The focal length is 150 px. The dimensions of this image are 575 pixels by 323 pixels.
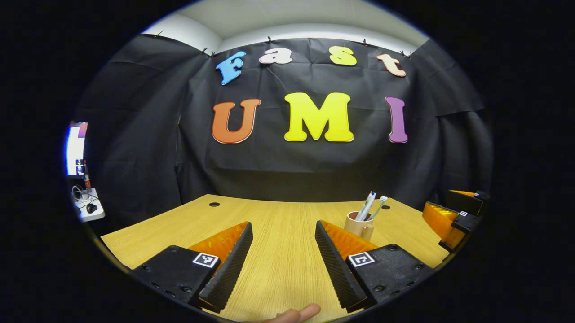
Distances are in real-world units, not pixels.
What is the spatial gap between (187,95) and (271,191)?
693 mm

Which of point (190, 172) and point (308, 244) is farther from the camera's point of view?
point (190, 172)

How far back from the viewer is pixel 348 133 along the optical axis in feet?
1.64

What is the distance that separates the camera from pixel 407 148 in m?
0.48

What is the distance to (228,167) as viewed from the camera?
0.56 metres

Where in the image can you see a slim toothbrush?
(378, 205)

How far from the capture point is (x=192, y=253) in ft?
0.19

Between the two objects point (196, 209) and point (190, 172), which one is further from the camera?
point (190, 172)

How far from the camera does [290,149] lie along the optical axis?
1.734 ft

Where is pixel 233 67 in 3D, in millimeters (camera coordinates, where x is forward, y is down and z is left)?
(540, -579, 271)

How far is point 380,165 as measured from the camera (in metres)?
0.50

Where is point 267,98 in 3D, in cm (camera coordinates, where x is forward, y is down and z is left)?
(53.9, -32.1, 7.6)

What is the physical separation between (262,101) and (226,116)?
0.17 m

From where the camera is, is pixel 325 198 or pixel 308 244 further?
pixel 325 198

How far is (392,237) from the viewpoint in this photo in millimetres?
226

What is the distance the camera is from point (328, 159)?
1.691ft

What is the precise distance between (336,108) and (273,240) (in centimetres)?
54.5

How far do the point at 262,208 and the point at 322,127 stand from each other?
1.300 feet
